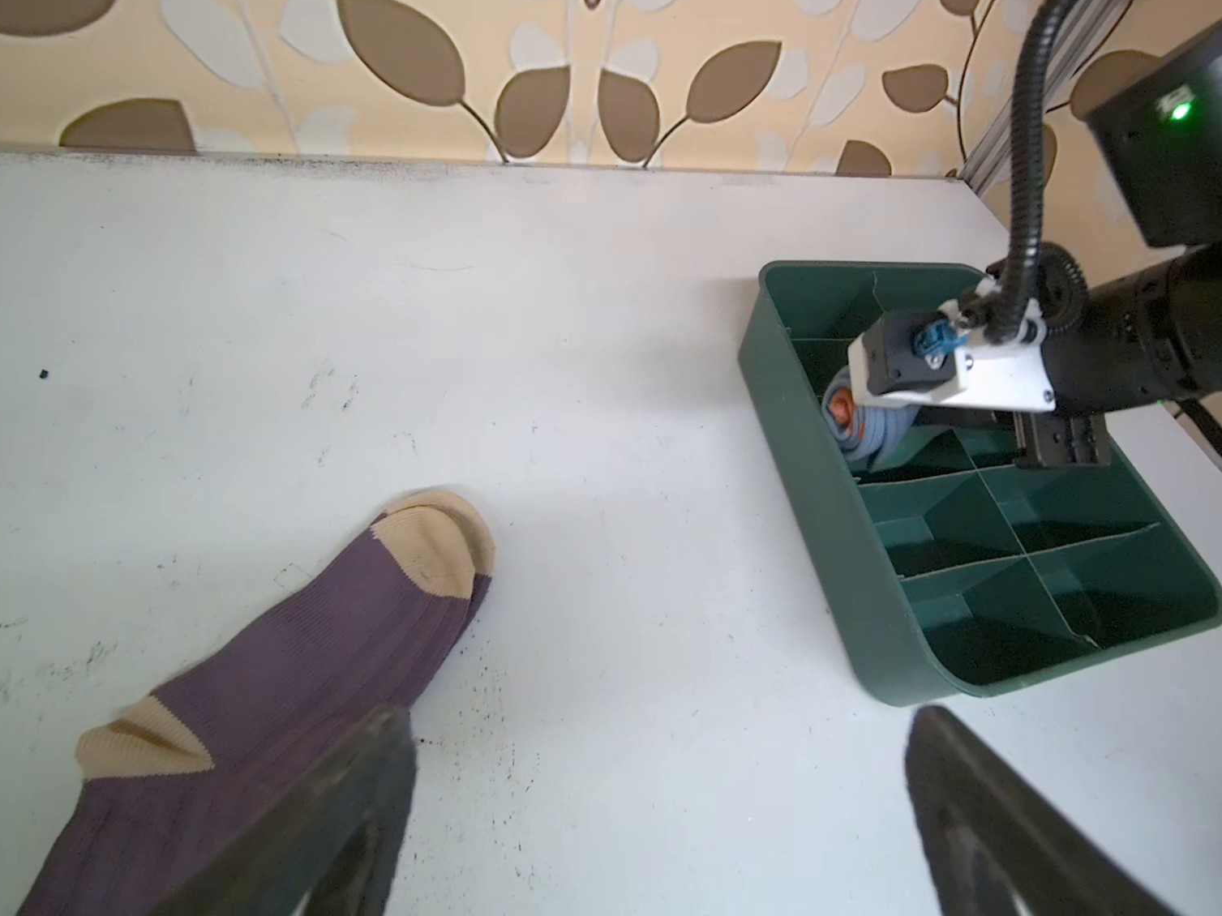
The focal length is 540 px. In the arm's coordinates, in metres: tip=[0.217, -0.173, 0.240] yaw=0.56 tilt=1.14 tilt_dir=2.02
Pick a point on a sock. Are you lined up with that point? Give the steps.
Sock: at (229, 731)
Where the gripper would land, going straight down: (544, 833)
Gap right in the image ≈ -0.152 m
Gap up in the image ≈ 0.035 m
Image right, in the arm's axes = (cos(yaw), sin(yaw)) = (cos(0.56), sin(0.56)) = (0.847, 0.531)
Image up, in the arm's axes = (-sin(yaw), cos(yaw)) = (-0.531, 0.847)
Move = gap right · image right + gap up · image up = -0.152 · (0.847, 0.531) + 0.035 · (-0.531, 0.847) = (-0.147, -0.051) m
Target = tip + move = (0.217, -0.173) + (-0.147, -0.051) = (0.070, -0.224) m
Length of the move = √((-0.147)² + (-0.051)²) = 0.156 m
Lined up (within 0.02 m)? 0.156 ≥ 0.02, so no
